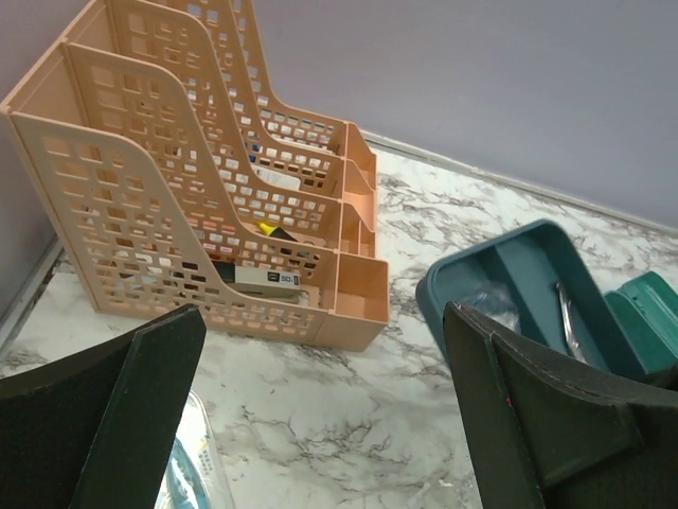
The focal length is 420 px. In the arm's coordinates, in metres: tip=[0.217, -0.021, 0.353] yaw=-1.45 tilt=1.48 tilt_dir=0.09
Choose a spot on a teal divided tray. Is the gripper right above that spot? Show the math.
Teal divided tray: pixel (535, 257)
Spot straight below the gripper: (247, 464)
Error right in the picture ~ 0.209 m
Error up in the picture ~ 0.132 m
Picture right, in the arm's axes = (cos(yaw), sin(yaw)) = (cos(-1.45), sin(-1.45)) = (0.121, -0.993)
Picture up, in the arm's axes = (-sin(yaw), cos(yaw)) = (0.993, 0.121)
Move = error right * picture right + error up * picture up = 0.209 * (0.121, -0.993) + 0.132 * (0.993, 0.121) = (0.156, -0.192) m
New position = tip + move = (0.217, -0.021) + (0.156, -0.192) = (0.373, -0.213) m
Distance to move = sqrt(0.156**2 + (-0.192)**2) = 0.247 m
Lined up (within 0.02 m)? 0.247 >= 0.02, so no
